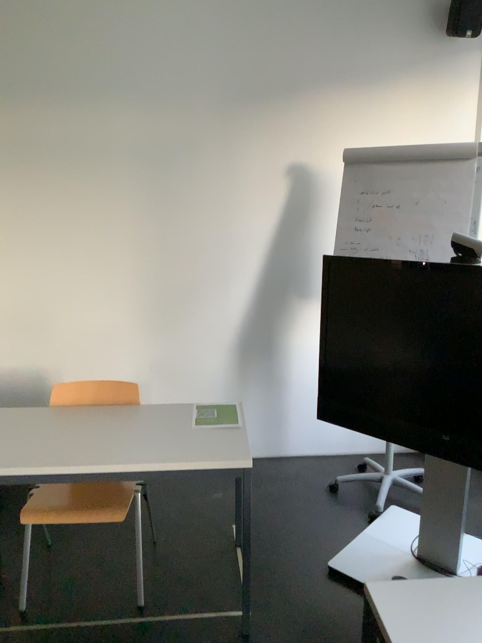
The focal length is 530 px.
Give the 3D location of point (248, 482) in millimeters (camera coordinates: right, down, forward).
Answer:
(51, 993, 3162)

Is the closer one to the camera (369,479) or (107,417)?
(107,417)

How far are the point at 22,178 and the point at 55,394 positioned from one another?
4.12 ft

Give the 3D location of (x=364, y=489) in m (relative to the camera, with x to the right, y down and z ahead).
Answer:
(0.71, 1.00, 3.05)

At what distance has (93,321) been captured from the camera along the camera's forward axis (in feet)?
10.6

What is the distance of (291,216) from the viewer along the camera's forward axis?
10.6ft

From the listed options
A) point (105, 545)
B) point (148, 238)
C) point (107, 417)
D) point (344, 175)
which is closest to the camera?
point (107, 417)

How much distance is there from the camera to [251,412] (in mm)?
3457

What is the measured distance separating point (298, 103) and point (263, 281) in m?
1.06

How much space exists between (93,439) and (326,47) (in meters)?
2.50

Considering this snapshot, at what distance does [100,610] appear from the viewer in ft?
7.20

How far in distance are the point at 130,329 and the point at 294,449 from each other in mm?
1322

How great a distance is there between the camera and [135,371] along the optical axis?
3322mm

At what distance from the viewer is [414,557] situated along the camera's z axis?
249 centimetres

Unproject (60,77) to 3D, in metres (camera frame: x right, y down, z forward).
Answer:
(-0.99, -1.31, 2.95)

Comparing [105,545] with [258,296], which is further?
[258,296]

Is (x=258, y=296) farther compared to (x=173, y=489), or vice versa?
(x=258, y=296)

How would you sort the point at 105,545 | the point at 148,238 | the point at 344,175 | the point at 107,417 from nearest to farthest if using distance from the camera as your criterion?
1. the point at 107,417
2. the point at 105,545
3. the point at 344,175
4. the point at 148,238

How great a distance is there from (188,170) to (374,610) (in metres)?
2.51

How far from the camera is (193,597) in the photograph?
2.25 meters

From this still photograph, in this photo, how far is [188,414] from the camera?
2355mm

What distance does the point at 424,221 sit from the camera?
2.78 meters

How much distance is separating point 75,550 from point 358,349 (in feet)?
5.40
